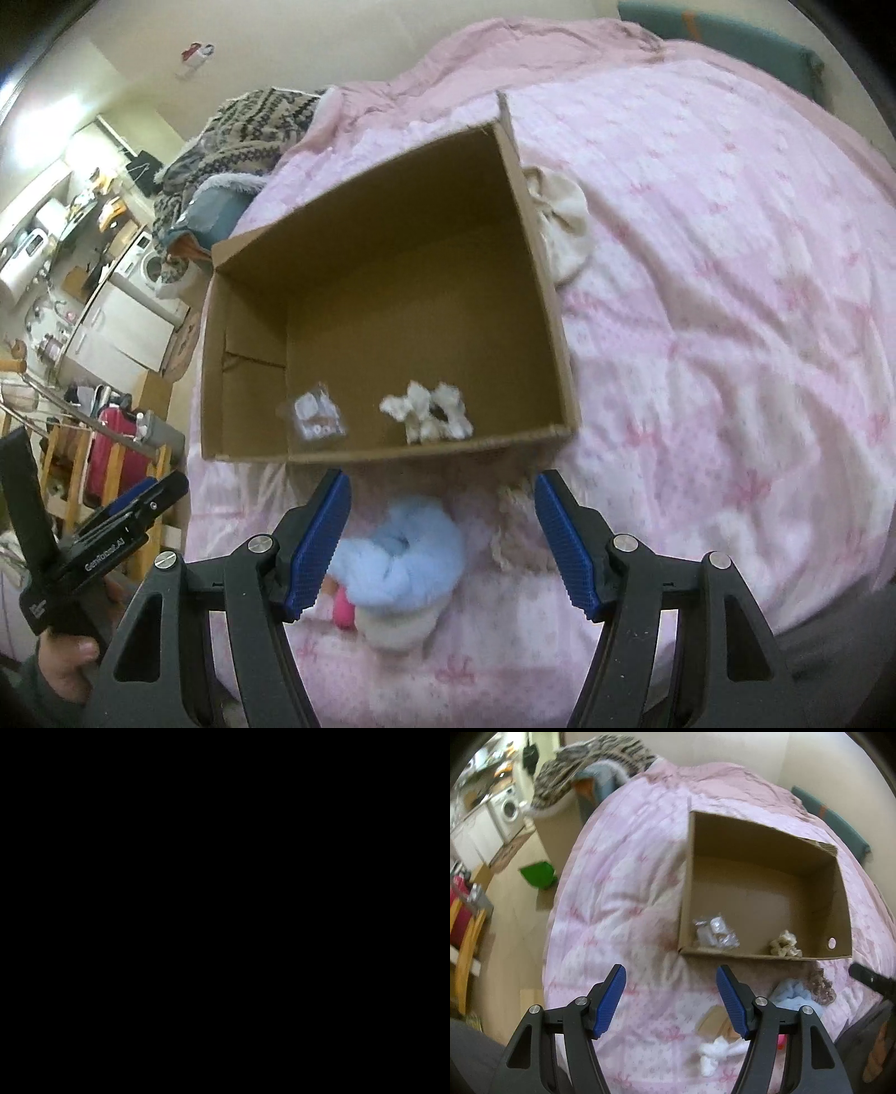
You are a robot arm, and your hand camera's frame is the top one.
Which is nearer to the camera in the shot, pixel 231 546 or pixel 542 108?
pixel 231 546

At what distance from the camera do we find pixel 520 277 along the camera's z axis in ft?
0.826

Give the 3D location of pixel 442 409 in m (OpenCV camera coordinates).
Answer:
(-0.002, 0.014, 0.246)

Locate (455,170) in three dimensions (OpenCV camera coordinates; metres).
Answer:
(0.007, -0.149, 0.201)

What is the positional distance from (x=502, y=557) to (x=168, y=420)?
227.6 cm

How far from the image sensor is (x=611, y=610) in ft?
0.198

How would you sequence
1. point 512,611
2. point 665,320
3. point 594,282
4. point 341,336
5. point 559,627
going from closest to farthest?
1. point 559,627
2. point 512,611
3. point 665,320
4. point 594,282
5. point 341,336

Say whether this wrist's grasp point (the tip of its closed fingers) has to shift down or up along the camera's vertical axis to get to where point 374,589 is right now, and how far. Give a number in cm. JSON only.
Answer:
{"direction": "down", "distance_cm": 6.6}

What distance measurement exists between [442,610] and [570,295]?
259 millimetres

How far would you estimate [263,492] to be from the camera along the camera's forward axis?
1.000 ft

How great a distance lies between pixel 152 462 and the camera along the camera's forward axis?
1136 millimetres

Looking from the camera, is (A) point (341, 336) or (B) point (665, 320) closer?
(B) point (665, 320)

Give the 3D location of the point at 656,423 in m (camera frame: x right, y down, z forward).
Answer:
(0.133, 0.022, 0.188)

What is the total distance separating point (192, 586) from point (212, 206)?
72.8 cm

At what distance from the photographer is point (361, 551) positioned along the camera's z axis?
0.174 metres

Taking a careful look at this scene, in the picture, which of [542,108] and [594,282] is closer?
[594,282]

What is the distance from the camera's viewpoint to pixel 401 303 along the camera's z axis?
0.294 meters

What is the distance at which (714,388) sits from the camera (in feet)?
0.576

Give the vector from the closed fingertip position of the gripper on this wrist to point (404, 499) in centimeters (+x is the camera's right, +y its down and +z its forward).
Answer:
(-2.7, 3.6, 8.9)

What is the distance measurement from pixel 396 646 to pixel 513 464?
0.447 ft

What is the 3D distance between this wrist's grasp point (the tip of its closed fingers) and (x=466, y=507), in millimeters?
101

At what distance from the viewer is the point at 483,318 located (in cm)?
26.0

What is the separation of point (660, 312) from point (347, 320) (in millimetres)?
282

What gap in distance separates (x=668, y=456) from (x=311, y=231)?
0.309 meters

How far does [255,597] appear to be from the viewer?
5.5 cm

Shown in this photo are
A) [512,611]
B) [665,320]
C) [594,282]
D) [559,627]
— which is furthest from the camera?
[594,282]

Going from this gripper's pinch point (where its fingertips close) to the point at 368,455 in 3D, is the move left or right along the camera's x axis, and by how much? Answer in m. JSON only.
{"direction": "left", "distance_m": 0.041}
